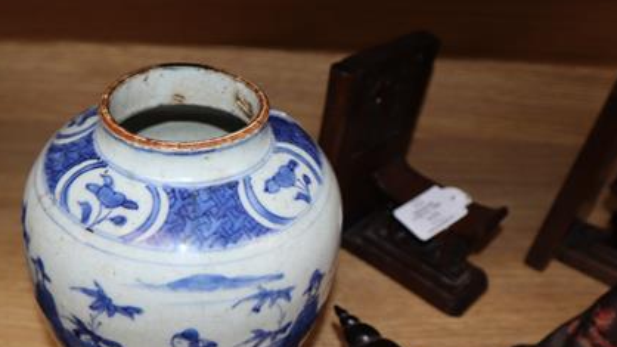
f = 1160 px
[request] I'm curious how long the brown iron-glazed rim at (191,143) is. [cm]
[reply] 9.9 centimetres
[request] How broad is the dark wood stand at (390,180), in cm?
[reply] 12.7 centimetres
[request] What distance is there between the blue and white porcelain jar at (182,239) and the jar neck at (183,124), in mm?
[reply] 135 millimetres
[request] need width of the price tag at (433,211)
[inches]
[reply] 1.3 inches
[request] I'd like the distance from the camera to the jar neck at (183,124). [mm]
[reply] 762 millimetres
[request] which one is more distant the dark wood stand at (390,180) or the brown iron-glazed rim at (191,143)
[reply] the dark wood stand
